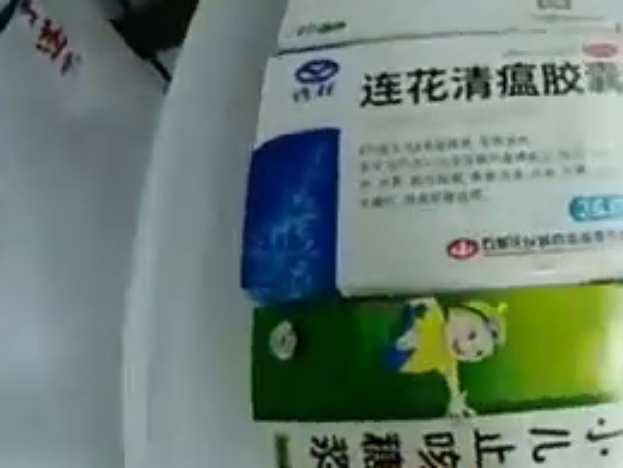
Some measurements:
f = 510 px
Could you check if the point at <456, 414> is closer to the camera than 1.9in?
No
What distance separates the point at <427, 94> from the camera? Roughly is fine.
6in
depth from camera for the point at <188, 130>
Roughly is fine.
10in
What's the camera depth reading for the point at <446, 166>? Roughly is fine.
5in
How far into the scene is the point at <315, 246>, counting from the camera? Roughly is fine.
5in
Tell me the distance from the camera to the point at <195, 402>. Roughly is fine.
8in
